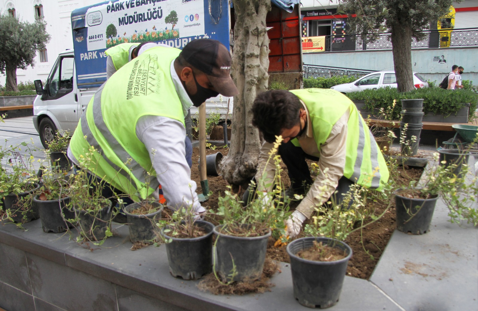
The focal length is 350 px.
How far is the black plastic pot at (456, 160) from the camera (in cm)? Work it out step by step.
Endpoints: (439, 162), (468, 162)
Actual span ≈ 25.6 cm
Span in pixels = 468 − 439 = 29 px
Depth = focal length × actual span ÷ span in pixels = 350 × 25.6 ÷ 29 = 309.0 cm
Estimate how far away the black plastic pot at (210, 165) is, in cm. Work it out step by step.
Endpoints: (198, 158), (222, 158)
Actual span ≈ 27.5 cm
Span in pixels = 222 − 198 = 24 px
Depth = focal length × actual span ÷ span in pixels = 350 × 27.5 ÷ 24 = 401.0 cm
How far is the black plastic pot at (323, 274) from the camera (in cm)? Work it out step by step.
Endpoints: (319, 237), (319, 308)
Actual span ≈ 30.1 cm
Span in pixels = 308 − 237 = 71 px
Depth = focal length × actual span ÷ span in pixels = 350 × 30.1 ÷ 71 = 148.4 cm
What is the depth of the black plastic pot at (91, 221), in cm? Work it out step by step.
Endpoints: (111, 202), (81, 234)
Actual span ≈ 27.9 cm
Span in pixels = √((111 − 81)² + (234 − 202)²) = 44 px
Depth = focal length × actual span ÷ span in pixels = 350 × 27.9 ÷ 44 = 221.9 cm
